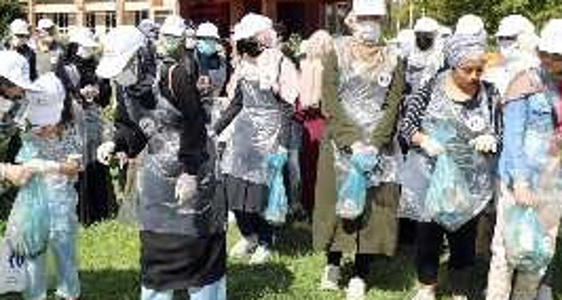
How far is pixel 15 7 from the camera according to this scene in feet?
126

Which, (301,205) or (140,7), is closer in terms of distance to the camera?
(301,205)

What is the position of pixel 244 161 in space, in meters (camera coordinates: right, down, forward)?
(-0.30, 0.09, 6.17)

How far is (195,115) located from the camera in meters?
4.37

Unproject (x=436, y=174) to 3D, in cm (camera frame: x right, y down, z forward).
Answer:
(92, 15, 504)

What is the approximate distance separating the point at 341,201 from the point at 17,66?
248 cm

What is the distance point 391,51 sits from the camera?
5584mm

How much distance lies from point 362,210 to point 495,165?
2.85 ft

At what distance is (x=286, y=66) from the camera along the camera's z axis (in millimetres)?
6236

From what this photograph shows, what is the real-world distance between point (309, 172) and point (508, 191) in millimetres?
2209

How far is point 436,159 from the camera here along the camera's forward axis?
511cm

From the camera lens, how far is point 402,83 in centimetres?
543

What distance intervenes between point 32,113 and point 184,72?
858 millimetres

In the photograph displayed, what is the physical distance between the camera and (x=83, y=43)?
8.47 metres

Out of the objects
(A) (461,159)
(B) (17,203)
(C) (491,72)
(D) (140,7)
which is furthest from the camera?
(D) (140,7)

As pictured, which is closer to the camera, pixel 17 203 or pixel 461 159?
pixel 17 203

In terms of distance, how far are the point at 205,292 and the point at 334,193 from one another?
1.31 metres

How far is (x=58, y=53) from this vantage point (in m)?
8.35

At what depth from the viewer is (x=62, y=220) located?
4.29 metres

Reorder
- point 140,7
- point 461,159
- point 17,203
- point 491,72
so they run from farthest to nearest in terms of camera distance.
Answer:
point 140,7
point 491,72
point 461,159
point 17,203

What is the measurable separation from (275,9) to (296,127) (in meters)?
33.0

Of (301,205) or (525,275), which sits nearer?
(525,275)

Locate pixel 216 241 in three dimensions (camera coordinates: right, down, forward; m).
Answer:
(-0.39, 0.54, 4.68)
